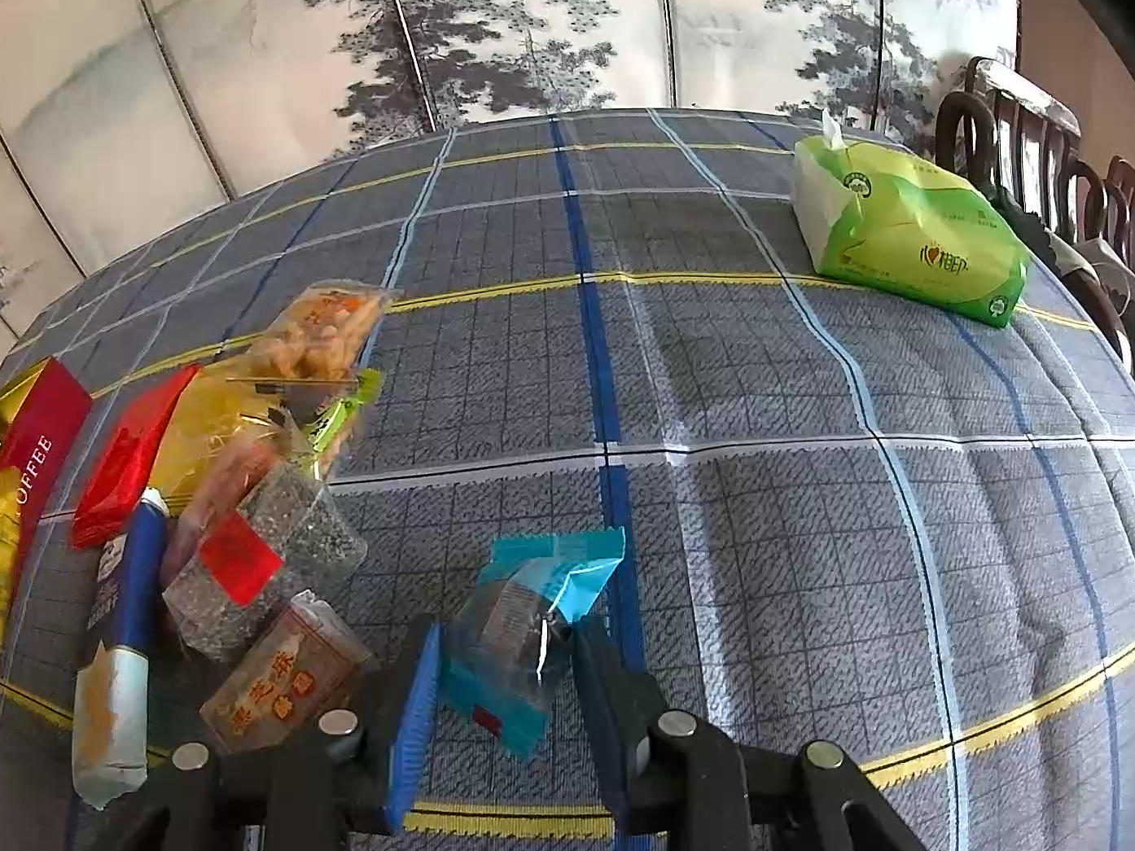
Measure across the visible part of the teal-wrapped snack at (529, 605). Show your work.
True size ~ 4.9 cm
Edge pixels: (477, 722), (561, 534)
Size in pixels = sqrt((561 - 477)**2 + (722 - 534)**2) = 206 px
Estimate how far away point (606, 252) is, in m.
0.235
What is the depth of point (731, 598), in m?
0.129
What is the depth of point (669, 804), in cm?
6.1
